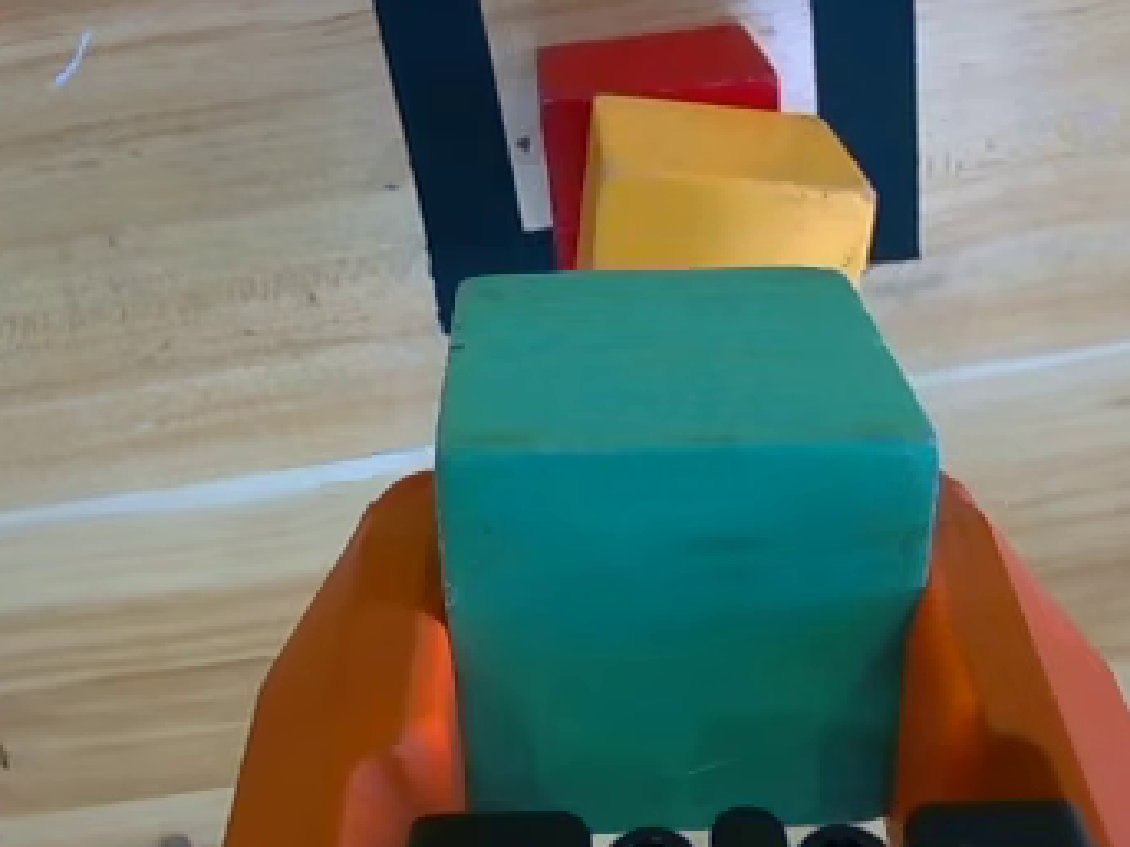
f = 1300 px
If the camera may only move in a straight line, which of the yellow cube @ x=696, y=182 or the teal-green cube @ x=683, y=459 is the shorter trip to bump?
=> The teal-green cube
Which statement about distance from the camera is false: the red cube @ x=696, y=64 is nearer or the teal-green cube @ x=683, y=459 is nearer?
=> The red cube is nearer
